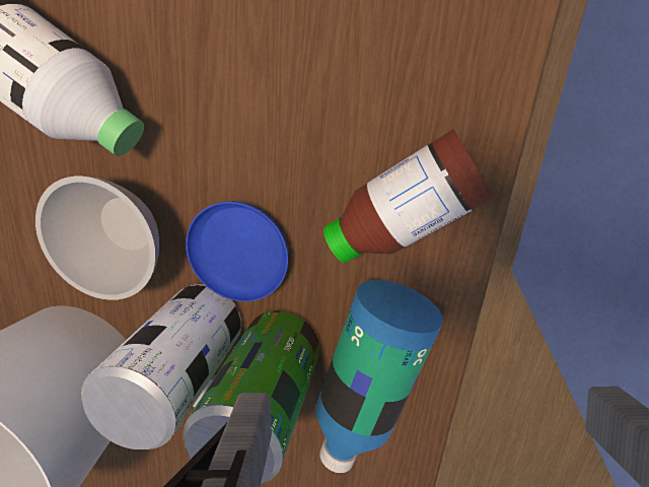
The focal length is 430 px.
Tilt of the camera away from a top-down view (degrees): 24 deg
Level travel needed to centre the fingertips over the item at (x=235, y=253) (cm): 15 cm
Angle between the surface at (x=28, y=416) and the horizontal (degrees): 85 deg
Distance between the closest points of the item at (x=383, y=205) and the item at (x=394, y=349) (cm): 2 cm
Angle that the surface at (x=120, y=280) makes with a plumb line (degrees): 27 deg
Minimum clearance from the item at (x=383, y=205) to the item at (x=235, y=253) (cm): 4 cm
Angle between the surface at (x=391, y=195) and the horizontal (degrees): 34 deg
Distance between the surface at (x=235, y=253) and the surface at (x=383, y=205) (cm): 14 cm
